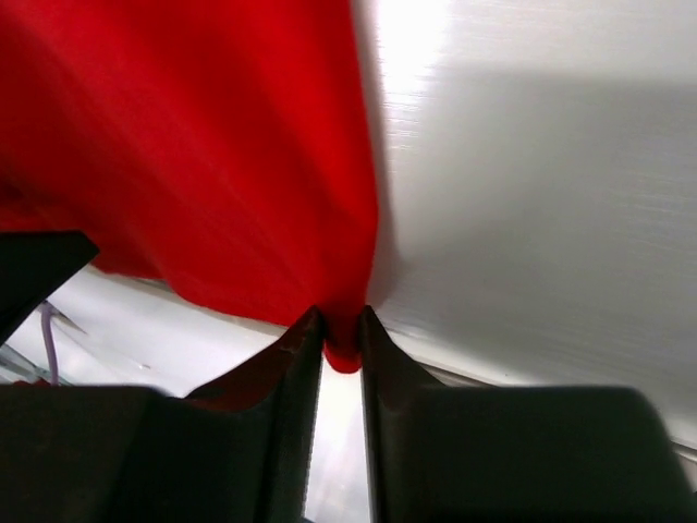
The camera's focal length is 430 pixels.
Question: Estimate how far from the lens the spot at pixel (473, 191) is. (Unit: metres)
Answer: 0.102 metres

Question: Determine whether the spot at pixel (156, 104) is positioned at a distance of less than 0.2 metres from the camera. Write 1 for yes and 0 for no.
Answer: 1

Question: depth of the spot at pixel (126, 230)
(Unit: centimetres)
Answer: 16.7 centimetres

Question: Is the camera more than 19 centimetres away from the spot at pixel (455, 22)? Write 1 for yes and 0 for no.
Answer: 0

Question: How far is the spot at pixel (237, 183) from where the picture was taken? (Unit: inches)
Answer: 4.8 inches

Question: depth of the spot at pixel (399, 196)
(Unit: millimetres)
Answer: 113 millimetres

